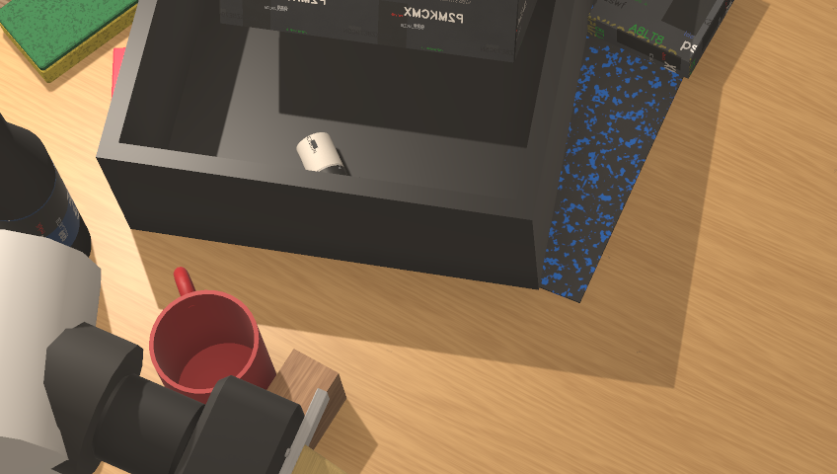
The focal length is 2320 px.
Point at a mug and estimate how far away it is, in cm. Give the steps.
Position in the image: (207, 342)
Edges: (156, 317), (270, 382)
Span in the image = √((270 − 156)² + (382 − 317)²) = 131 px
Actual span ≈ 9.2 cm
Depth = focal length × actual span ÷ span in the image = 2320 × 9.2 ÷ 131 = 162.9 cm
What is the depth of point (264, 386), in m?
1.570
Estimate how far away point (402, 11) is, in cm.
159.6
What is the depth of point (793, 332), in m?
1.602
